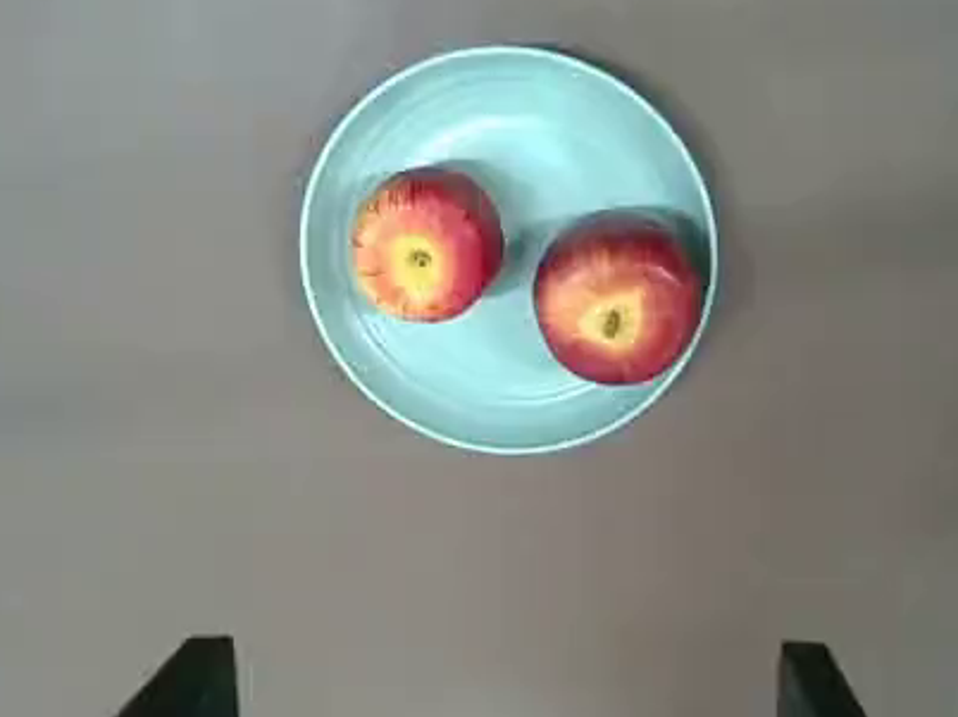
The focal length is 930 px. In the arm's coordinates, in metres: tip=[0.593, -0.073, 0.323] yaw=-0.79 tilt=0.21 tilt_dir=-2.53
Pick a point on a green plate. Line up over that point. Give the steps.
Green plate: at (561, 141)
Where the gripper would land: (572, 280)
Offset right in the image ≈ -0.007 m
Offset up in the image ≈ 0.053 m
Image right, in the arm's axes = (cos(yaw), sin(yaw)) = (cos(-0.79), sin(-0.79)) = (0.704, -0.710)
Image up, in the arm's axes = (-sin(yaw), cos(yaw)) = (0.710, 0.704)
Move = offset right · image right + offset up · image up = -0.007 · (0.704, -0.710) + 0.053 · (0.710, 0.704) = (0.033, 0.042) m
New position = tip + move = (0.593, -0.073) + (0.033, 0.042) = (0.626, -0.031) m
Distance to move = √(0.033² + 0.042²) = 0.053 m
Lined up before the move (within 0.02 m)? 0.053 ≥ 0.02, so no
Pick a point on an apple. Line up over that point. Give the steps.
Apple: at (427, 241)
Where the gripper would land: (572, 280)
Offset right in the image ≈ -0.062 m
Offset up in the image ≈ 0.017 m
Image right, in the arm's axes = (cos(yaw), sin(yaw)) = (cos(-0.79), sin(-0.79)) = (0.704, -0.710)
Image up, in the arm's axes = (-sin(yaw), cos(yaw)) = (0.710, 0.704)
Move = offset right · image right + offset up · image up = -0.062 · (0.704, -0.710) + 0.017 · (0.710, 0.704) = (-0.032, 0.056) m
New position = tip + move = (0.593, -0.073) + (-0.032, 0.056) = (0.561, -0.017) m
Distance to move = √((-0.032)² + 0.056²) = 0.064 m
Lined up before the move (within 0.02 m)? 0.064 ≥ 0.02, so no
